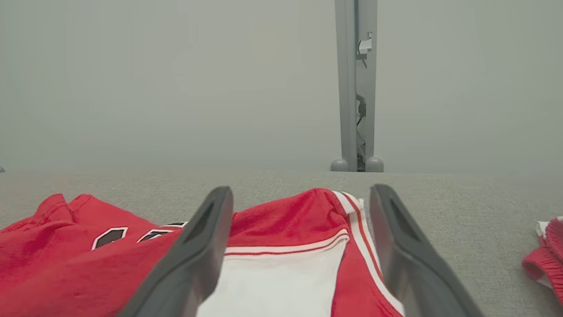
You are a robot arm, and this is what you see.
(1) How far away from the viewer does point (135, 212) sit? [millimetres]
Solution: It's roughly 407 millimetres from the lens.
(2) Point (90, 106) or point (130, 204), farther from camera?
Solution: The farther one is point (90, 106).
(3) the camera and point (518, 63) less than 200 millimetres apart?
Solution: no
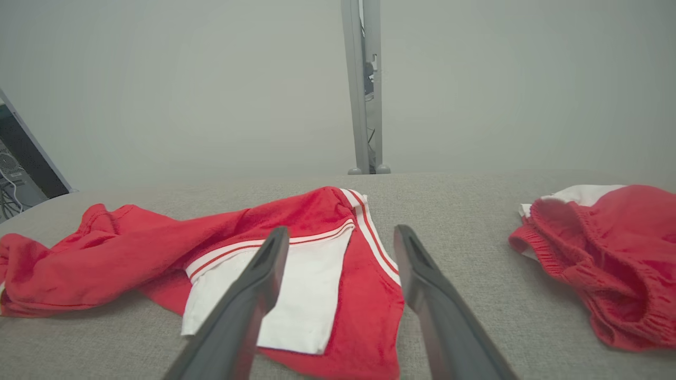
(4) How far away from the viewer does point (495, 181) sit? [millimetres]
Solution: It's roughly 351 millimetres from the lens.
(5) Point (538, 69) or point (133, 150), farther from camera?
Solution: The farther one is point (133, 150).
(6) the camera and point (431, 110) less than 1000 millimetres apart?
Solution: yes
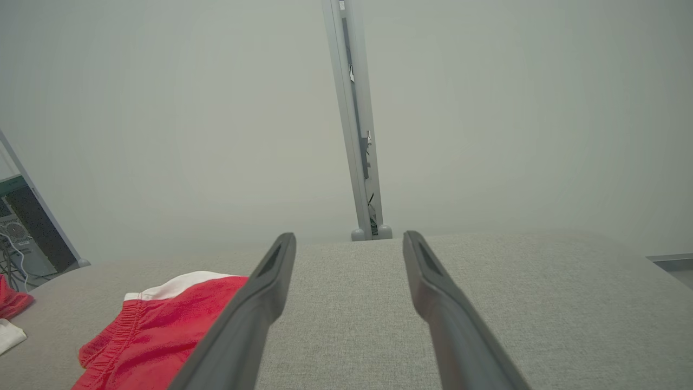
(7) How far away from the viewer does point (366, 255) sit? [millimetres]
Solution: It's roughly 419 millimetres from the lens.
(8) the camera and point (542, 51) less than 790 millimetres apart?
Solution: yes
